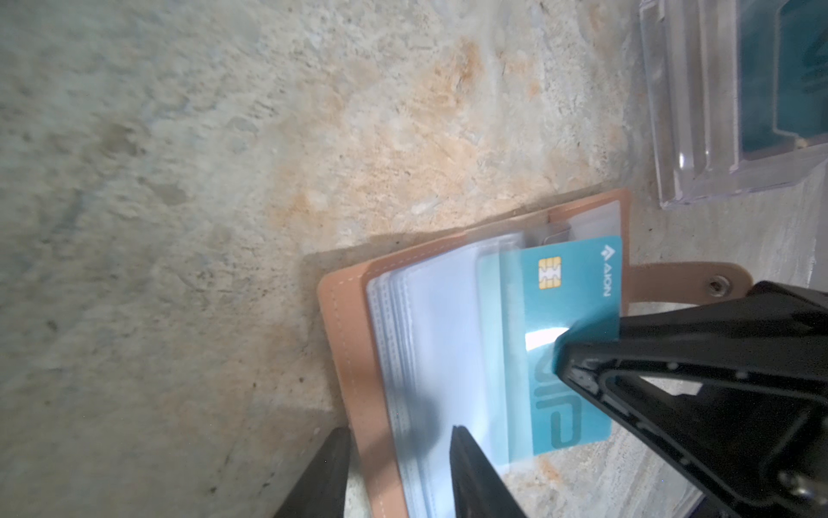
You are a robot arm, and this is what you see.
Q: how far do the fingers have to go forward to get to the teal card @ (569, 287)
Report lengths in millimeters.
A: Close to 32mm.
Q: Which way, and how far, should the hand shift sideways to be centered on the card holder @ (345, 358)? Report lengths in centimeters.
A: About 1.7cm left, I think.
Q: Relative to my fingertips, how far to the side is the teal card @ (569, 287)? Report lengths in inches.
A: 2.5in right, roughly.
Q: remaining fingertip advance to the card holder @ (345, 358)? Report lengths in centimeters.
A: 0.7cm along the approach axis.
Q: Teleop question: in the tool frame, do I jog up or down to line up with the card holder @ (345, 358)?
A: It's up.
